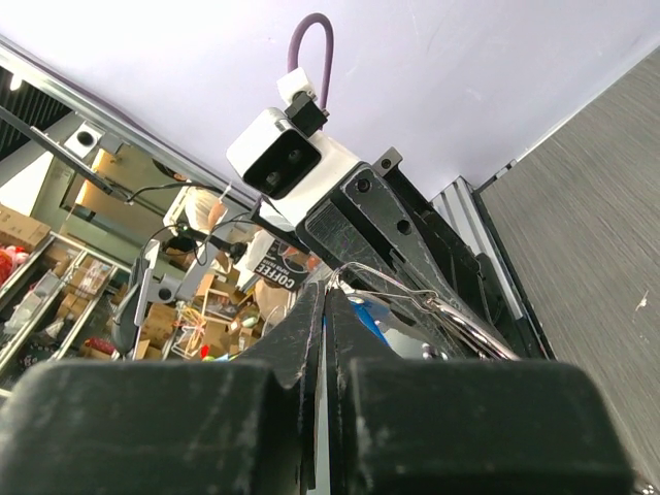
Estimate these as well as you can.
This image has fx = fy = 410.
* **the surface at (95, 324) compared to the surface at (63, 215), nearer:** the surface at (95, 324)
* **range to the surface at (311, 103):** 8.9 inches
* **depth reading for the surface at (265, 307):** 99.0 inches
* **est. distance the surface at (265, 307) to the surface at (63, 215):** 109.9 inches
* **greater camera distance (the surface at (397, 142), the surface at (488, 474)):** the surface at (397, 142)
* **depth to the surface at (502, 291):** 21.1 inches
